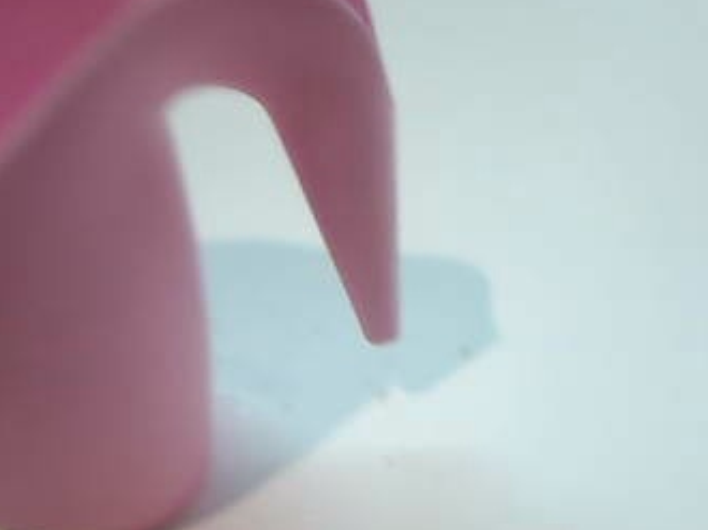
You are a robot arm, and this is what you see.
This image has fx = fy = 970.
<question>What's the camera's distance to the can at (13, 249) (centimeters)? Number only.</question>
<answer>21</answer>
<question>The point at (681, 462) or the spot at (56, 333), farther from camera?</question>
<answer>point at (681, 462)</answer>
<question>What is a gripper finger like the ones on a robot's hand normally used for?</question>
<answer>Grasping and holding objects</answer>
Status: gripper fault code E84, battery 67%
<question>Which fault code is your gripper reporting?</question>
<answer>My gripper is reporting fault code E84.</answer>
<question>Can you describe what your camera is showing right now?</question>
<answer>A blurry close-up shows a smooth, curved piece with a tapered prong in front of a pale surface with a light blue patch on it.</answer>
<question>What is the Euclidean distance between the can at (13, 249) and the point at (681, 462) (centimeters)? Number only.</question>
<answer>24</answer>
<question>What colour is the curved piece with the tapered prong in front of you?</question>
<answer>Pink</answer>
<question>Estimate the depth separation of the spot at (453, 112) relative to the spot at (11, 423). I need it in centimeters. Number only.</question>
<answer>22</answer>
